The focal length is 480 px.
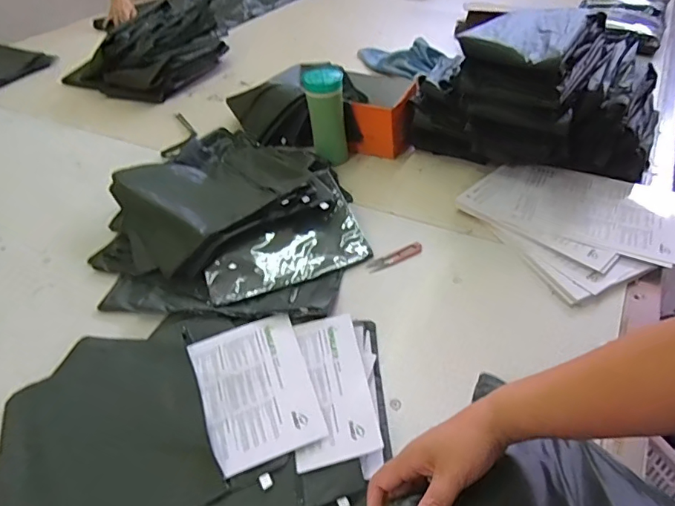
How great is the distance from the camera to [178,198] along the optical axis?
914 millimetres

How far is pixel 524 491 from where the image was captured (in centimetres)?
40.5

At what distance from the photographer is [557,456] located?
437 mm

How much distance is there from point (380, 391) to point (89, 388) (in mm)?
372

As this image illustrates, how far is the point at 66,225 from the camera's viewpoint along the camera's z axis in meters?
0.939

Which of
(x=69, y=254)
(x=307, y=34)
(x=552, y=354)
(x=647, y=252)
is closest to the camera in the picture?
(x=552, y=354)

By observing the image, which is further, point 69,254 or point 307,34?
point 307,34

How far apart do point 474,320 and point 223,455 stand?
383mm

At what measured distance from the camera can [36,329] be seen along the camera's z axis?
0.776 meters

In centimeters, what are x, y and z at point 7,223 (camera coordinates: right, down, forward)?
(-60.5, -5.4, 96.2)

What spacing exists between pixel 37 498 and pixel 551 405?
21.11 inches

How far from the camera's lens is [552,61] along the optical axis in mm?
768

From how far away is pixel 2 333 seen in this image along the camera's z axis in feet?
2.550

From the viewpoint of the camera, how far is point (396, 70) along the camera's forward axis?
4.526 ft

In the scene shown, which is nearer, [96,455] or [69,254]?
[96,455]

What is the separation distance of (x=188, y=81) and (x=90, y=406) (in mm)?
1042

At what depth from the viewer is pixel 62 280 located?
2.785 ft

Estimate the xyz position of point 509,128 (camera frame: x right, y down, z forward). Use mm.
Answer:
(318, -230, 853)

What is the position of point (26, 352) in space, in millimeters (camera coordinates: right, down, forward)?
(-445, 144, 745)

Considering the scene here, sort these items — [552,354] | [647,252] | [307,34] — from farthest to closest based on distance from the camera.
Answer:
[307,34] → [647,252] → [552,354]

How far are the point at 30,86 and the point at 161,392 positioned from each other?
1259 millimetres

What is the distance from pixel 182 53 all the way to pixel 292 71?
0.418m

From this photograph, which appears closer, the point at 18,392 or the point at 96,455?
the point at 96,455
